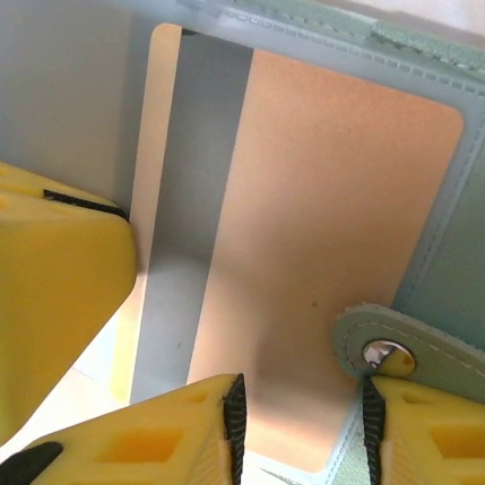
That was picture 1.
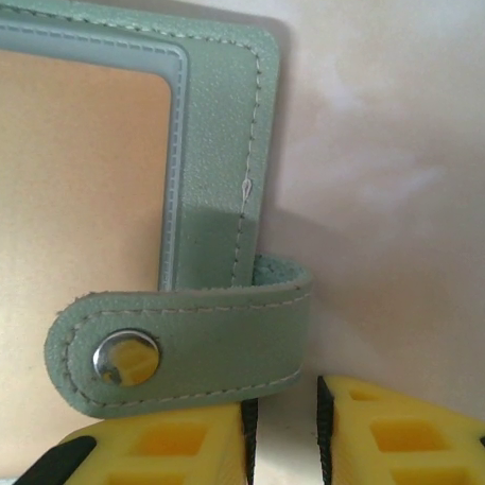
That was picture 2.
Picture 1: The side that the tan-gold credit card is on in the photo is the right.
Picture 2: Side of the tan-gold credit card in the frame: left.
